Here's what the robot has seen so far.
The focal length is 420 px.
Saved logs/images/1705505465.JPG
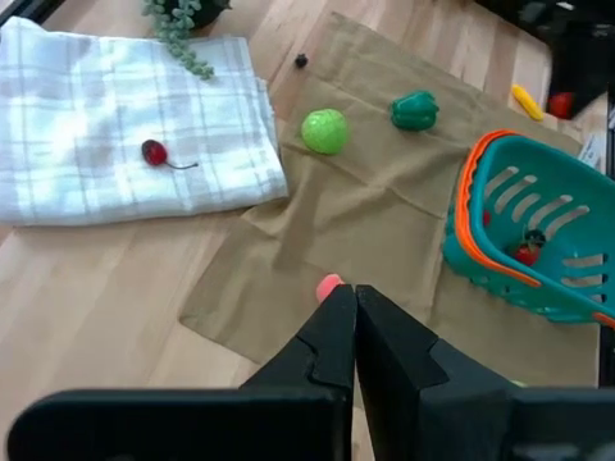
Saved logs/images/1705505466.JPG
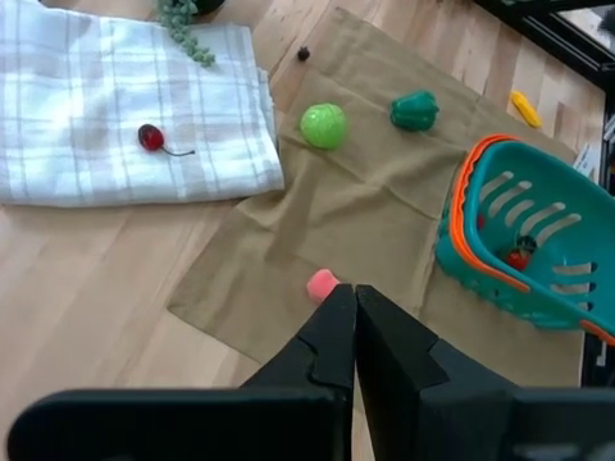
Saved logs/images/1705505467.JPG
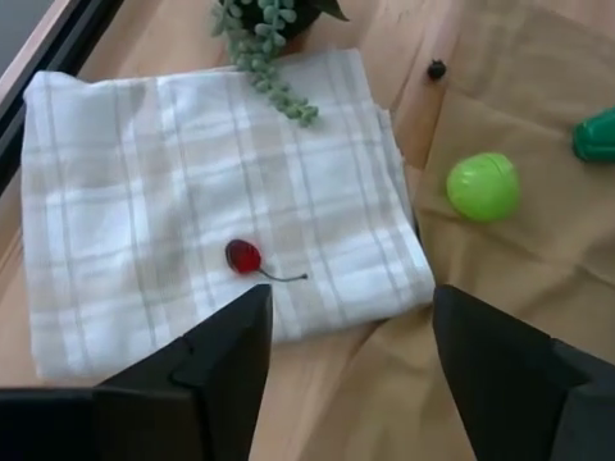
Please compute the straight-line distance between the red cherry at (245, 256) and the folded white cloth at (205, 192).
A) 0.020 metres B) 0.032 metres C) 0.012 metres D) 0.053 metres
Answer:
D
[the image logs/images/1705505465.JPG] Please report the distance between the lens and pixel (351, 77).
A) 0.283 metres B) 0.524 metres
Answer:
B
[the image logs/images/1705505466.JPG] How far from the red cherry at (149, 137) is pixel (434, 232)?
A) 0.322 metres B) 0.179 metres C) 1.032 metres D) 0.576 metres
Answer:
A
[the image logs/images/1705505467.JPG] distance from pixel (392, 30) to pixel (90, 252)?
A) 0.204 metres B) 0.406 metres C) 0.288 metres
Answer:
C
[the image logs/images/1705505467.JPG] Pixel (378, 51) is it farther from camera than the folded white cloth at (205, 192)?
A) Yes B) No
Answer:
A
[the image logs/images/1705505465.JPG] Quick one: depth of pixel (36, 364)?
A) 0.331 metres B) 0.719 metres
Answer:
A
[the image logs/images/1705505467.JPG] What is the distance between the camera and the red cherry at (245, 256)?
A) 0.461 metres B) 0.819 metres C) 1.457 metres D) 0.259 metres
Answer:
D
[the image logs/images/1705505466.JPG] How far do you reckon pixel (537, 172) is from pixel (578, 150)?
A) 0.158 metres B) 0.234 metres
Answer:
B
